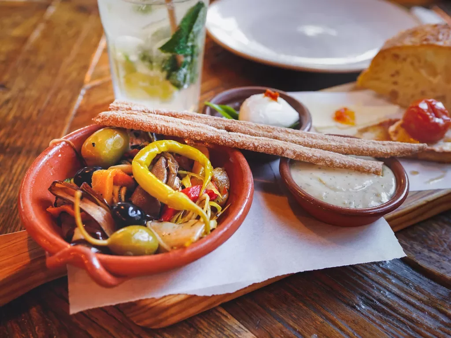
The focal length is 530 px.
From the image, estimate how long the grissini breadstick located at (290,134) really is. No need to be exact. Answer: about 23 cm
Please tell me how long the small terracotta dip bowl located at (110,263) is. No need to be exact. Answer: about 13 cm
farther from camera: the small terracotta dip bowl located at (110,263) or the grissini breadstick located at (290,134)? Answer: the grissini breadstick
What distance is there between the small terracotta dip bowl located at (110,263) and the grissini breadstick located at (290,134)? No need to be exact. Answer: about 17 cm
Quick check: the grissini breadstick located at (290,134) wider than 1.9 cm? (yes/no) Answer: no
